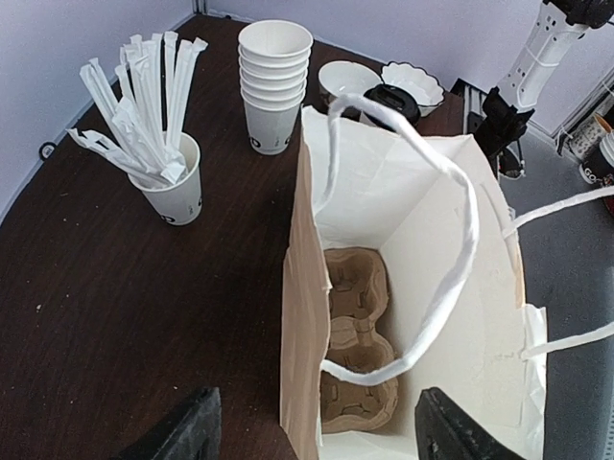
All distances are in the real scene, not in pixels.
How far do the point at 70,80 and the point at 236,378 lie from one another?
598 mm

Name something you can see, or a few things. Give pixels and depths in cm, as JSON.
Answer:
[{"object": "cardboard cup carrier", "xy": [355, 345], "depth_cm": 32.1}, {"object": "single white cup", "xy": [173, 187], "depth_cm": 32.2}]

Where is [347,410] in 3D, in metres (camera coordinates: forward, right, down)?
(0.308, 0.034, 0.181)

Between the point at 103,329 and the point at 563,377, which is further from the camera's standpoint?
the point at 563,377

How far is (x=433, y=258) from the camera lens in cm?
28.3

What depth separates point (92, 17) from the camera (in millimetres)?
404

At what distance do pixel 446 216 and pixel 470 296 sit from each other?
80mm

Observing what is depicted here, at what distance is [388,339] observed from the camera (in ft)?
1.131

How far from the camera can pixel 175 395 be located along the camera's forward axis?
12.96 inches

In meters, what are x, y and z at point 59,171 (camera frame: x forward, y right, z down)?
(0.423, -0.438, -0.117)

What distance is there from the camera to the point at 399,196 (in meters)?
0.299

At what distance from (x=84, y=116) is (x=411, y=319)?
64.4 cm

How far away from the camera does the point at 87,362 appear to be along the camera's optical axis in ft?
1.055

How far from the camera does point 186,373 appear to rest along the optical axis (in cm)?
34.3

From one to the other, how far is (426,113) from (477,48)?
25.3cm

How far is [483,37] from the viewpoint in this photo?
56.2 centimetres

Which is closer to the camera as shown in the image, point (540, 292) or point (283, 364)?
point (283, 364)

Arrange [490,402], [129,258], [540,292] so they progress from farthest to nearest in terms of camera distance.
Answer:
[540,292] > [129,258] > [490,402]
